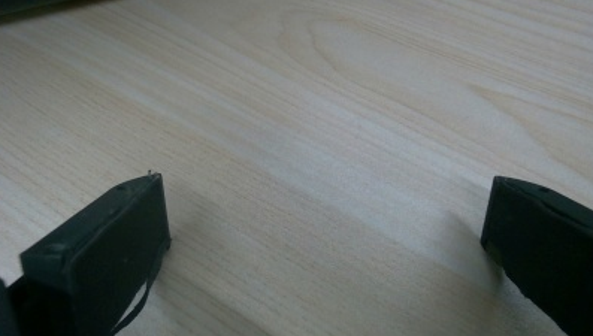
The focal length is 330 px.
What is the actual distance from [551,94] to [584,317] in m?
0.093

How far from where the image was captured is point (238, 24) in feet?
0.457

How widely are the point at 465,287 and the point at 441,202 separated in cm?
2.6

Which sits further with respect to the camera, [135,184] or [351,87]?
[351,87]

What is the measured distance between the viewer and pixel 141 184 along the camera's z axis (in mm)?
75

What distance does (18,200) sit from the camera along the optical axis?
4.08 inches

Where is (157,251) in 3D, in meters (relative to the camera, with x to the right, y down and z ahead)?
(-0.034, 0.021, 0.080)

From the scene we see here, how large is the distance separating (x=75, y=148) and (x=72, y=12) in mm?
74

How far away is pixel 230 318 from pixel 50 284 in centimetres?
4.9

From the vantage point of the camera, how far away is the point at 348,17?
0.141 metres

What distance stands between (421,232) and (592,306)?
1.70 inches

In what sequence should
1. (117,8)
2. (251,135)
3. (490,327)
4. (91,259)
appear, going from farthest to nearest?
(117,8) > (251,135) > (490,327) > (91,259)

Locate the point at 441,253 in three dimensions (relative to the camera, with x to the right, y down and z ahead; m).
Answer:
(0.043, 0.025, 0.096)

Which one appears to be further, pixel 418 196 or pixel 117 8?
pixel 117 8

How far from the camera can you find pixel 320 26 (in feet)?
0.454

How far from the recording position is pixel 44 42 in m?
0.135

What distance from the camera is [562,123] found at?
11.6 cm

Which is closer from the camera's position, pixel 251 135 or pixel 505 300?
pixel 505 300

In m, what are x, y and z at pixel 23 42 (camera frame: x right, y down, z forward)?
(-0.115, -0.053, 0.135)

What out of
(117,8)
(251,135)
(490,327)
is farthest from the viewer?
(117,8)

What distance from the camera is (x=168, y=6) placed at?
0.145m

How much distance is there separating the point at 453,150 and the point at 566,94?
0.177ft

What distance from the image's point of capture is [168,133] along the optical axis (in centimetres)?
11.5
